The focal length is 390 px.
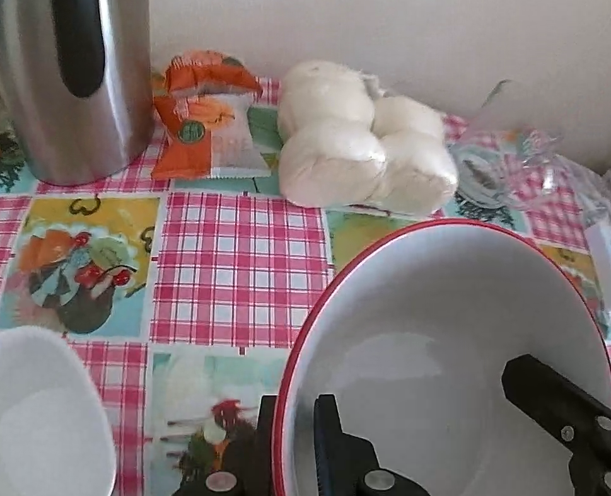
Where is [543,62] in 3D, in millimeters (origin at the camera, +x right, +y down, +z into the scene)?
(316, -263, 405)

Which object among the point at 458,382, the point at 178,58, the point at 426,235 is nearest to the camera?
the point at 426,235

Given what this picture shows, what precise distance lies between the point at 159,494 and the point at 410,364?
0.549 ft

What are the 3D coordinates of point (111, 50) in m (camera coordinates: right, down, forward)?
(-0.126, -0.138, 0.212)

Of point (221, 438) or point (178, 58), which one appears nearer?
point (221, 438)

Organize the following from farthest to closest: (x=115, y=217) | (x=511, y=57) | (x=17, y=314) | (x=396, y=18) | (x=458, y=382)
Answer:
1. (x=511, y=57)
2. (x=396, y=18)
3. (x=115, y=217)
4. (x=17, y=314)
5. (x=458, y=382)

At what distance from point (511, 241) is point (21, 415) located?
275mm

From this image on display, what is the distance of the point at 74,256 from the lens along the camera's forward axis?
0.247m

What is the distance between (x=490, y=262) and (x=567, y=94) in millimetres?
521

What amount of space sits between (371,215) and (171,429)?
230mm

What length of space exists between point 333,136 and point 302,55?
0.208 metres

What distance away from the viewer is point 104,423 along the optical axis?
145mm

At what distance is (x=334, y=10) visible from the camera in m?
0.365

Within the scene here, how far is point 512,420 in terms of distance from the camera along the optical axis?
0.126 meters

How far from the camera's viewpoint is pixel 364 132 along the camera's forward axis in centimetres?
27.4

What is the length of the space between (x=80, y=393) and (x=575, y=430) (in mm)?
204

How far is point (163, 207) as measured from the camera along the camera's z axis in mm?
286

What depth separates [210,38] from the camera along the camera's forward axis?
37.9cm

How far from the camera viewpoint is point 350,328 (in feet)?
0.414

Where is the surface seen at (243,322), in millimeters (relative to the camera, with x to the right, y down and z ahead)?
(-42, 50, 252)

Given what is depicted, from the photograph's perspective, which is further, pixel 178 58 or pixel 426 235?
pixel 178 58

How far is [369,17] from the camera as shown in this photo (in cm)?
37.4
